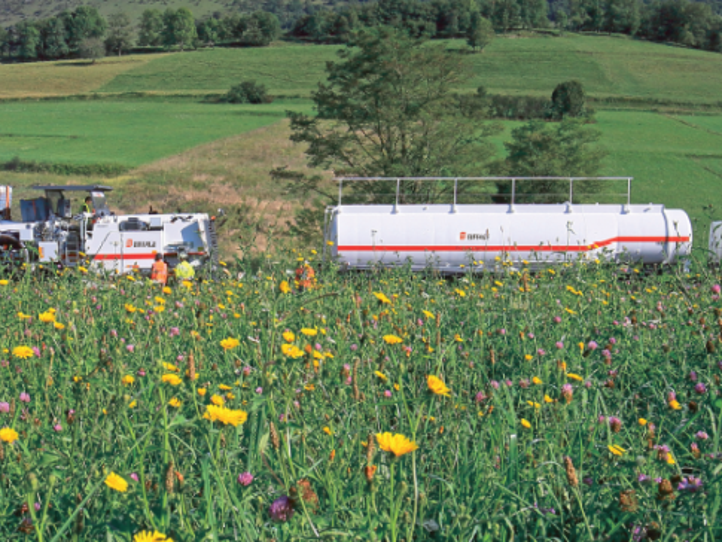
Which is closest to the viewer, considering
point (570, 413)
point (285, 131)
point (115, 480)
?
point (115, 480)

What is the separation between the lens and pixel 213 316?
16.0 ft

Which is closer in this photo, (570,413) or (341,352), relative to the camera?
(570,413)

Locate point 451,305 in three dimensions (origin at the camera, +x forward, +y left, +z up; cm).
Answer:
(551, -69, -27)

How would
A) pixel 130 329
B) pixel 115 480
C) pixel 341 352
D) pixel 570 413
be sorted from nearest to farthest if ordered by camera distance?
pixel 115 480
pixel 570 413
pixel 341 352
pixel 130 329

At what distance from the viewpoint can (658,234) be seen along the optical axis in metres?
18.9

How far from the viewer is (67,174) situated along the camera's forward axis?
155 ft

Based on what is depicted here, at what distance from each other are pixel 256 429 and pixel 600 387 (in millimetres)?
1799

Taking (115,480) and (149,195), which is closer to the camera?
(115,480)

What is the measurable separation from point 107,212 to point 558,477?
2124 cm

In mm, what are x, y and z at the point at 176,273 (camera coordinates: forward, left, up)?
(6544, 1652, -20)

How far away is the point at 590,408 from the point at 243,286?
3.23 meters

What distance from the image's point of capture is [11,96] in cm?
7623

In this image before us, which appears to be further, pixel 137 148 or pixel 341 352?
pixel 137 148

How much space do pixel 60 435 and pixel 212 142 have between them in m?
56.3

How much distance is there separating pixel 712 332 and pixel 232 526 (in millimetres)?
3121

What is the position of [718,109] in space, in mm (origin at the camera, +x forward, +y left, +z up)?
(71056, -35159, 15897)

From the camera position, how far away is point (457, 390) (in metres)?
3.64

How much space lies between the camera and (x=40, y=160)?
49.6m

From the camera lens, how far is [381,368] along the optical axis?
2.93 m

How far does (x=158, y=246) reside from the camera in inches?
800

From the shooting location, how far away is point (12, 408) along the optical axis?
283cm

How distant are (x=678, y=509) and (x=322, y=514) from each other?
41.2 inches
